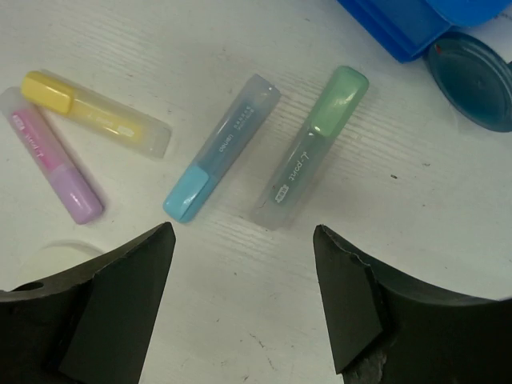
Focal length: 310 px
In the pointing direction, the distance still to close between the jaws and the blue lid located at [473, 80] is 2.7 in.
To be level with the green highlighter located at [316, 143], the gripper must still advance 2.9 in.
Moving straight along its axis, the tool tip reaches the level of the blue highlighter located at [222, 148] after 3.1 in.
